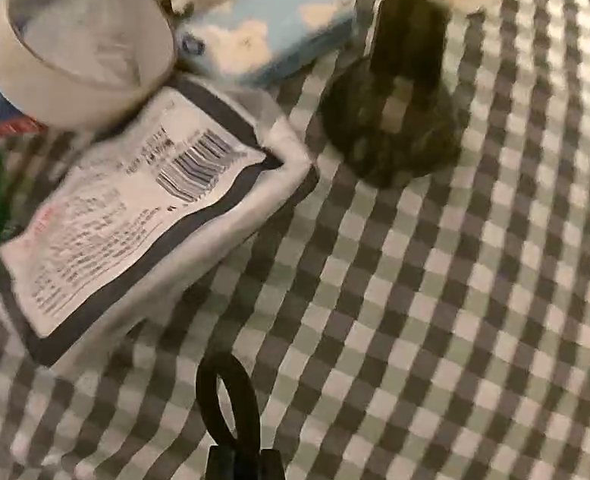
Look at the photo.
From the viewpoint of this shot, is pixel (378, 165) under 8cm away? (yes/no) no
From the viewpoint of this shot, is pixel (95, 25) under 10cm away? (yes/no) no
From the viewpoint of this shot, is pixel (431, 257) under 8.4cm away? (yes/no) no
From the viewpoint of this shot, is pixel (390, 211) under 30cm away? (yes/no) yes
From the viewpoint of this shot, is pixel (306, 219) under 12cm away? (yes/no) no
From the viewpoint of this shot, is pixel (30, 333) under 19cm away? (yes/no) yes
